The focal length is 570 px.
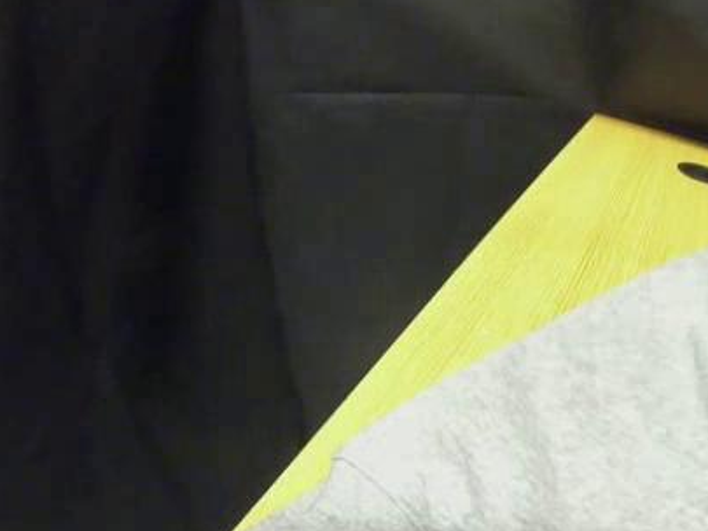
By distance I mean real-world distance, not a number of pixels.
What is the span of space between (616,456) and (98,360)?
0.459 meters

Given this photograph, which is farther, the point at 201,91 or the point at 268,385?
the point at 268,385

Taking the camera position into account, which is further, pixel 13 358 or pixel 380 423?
pixel 13 358

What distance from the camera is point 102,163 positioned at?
0.443 m

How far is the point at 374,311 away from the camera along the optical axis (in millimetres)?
752

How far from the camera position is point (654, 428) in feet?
0.658

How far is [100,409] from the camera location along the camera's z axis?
1.631 feet

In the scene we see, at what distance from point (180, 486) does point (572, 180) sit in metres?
0.592

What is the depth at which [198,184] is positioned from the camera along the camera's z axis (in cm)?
56.2

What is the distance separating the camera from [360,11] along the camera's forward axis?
0.550 m

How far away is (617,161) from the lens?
49.4 centimetres

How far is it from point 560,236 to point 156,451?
50.0cm

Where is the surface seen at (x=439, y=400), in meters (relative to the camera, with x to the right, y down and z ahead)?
(0.034, 0.062, 0.219)

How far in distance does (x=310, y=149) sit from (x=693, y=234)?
0.419m

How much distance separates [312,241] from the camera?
697 millimetres

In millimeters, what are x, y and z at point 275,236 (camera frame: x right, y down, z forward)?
(-99, -42, 693)

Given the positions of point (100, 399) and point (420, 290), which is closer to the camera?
point (100, 399)
